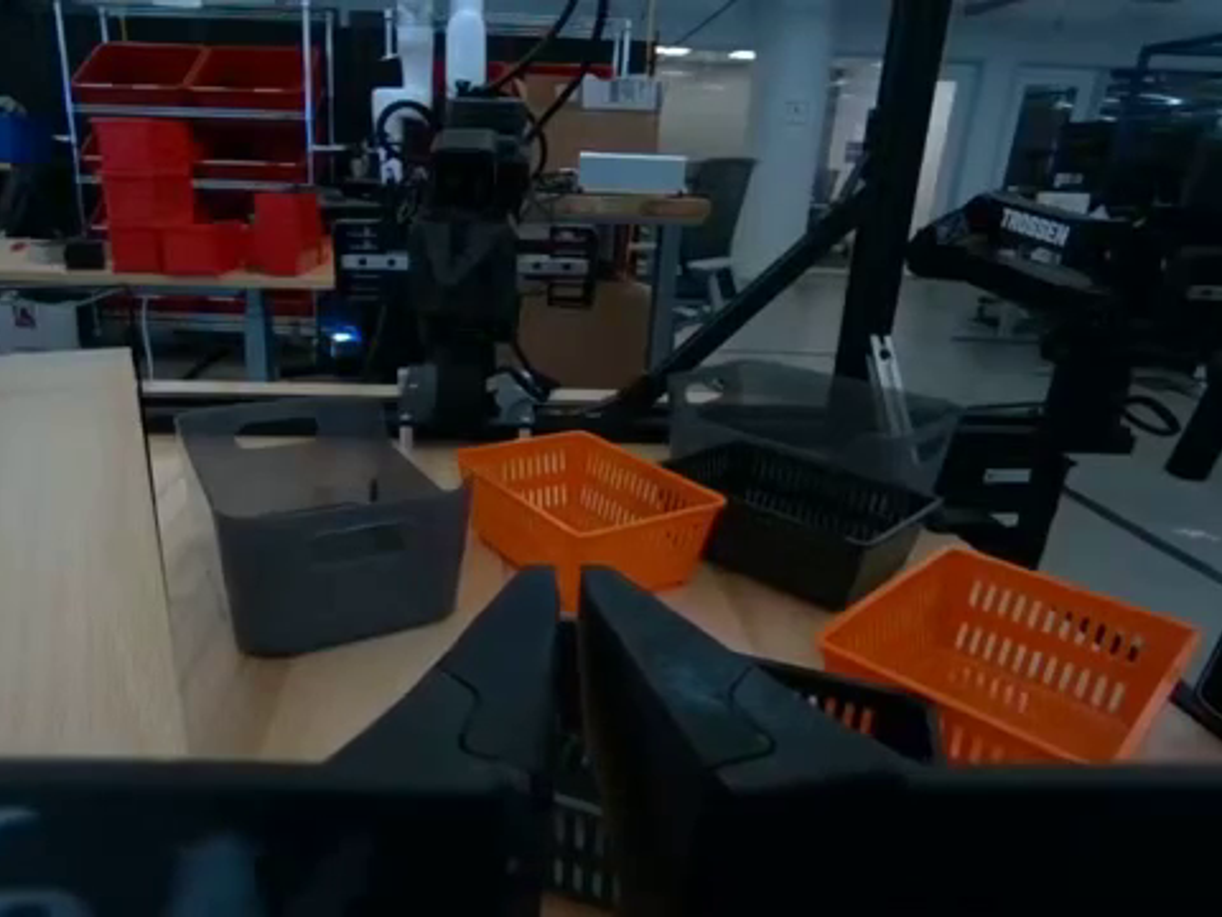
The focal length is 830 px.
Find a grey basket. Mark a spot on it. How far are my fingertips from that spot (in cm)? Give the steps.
Where the fingertips would meet: at (581, 611), depth ≈ 11.0 cm
Grey basket: at (785, 406), depth ≈ 76.8 cm
Ahead = object depth - fingertip depth = 76.8 - 11.0 = 65.8 cm
Right of the fingertips ≈ 25.2 cm
Down from the fingertips ≈ -7.6 cm
Straight-line distance = √(ahead² + right² + down²) = √(65.8² + 25.2² + (-7.6)²) = 70.9 cm
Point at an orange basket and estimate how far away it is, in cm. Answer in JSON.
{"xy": [576, 497], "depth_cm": 62.5}
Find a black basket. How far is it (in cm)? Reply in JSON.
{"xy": [882, 711], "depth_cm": 32.7}
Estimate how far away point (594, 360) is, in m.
2.650
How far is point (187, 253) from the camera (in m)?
2.217
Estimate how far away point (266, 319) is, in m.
2.656
